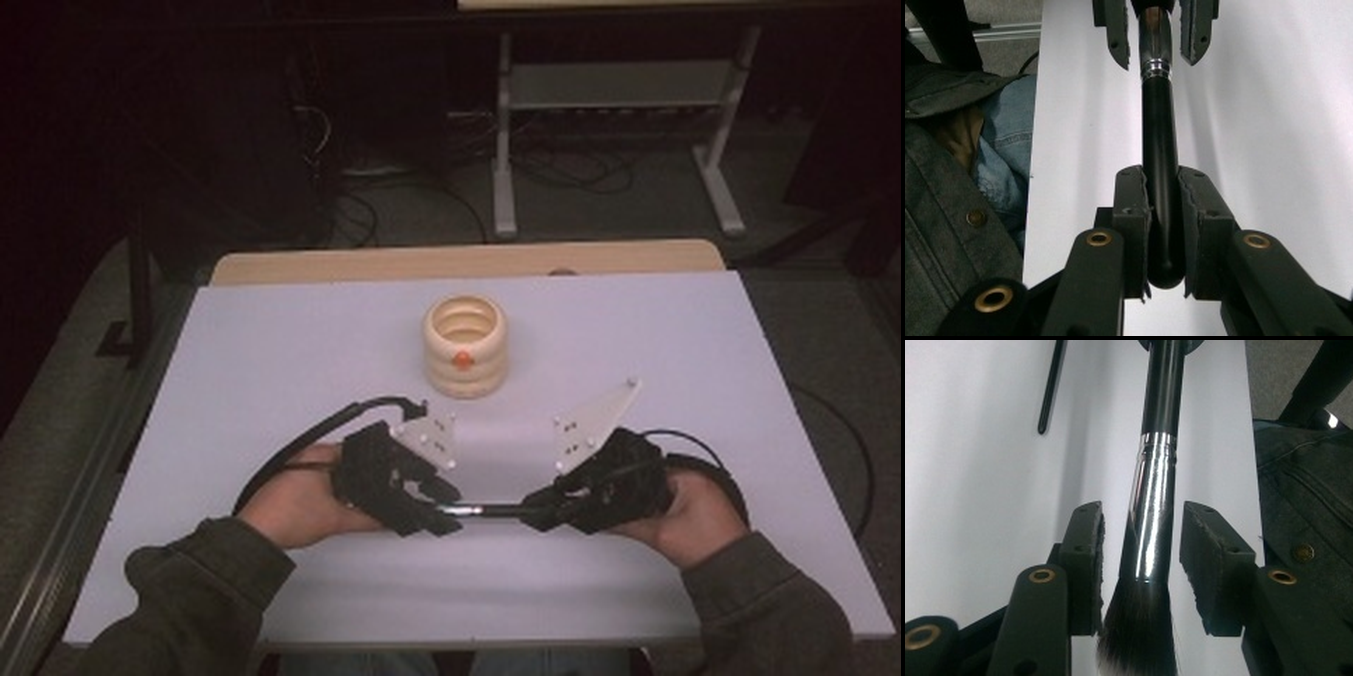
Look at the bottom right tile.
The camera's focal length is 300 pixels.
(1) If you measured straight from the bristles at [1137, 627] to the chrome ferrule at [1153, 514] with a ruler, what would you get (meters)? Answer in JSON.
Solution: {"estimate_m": 0.032}
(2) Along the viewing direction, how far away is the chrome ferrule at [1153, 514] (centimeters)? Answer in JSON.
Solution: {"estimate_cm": 9.1}
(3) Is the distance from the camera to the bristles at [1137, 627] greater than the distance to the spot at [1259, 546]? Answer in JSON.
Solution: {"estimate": false}
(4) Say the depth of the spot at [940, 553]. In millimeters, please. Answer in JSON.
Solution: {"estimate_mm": 178}
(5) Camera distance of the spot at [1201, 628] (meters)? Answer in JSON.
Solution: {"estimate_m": 0.182}
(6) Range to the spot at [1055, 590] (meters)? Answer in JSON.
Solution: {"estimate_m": 0.065}
